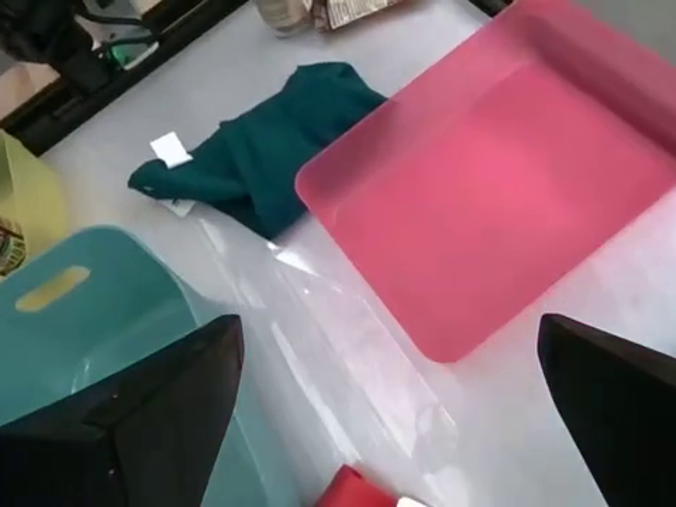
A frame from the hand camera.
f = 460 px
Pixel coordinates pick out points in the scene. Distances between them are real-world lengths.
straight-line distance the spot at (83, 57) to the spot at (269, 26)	21 centimetres.
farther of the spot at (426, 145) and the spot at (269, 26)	The spot at (269, 26).
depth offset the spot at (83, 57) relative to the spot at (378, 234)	12 centimetres.
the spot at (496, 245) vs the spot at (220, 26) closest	The spot at (496, 245).
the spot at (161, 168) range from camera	44 centimetres.
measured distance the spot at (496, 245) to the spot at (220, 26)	43 centimetres.
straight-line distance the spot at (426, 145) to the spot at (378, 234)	9 centimetres.
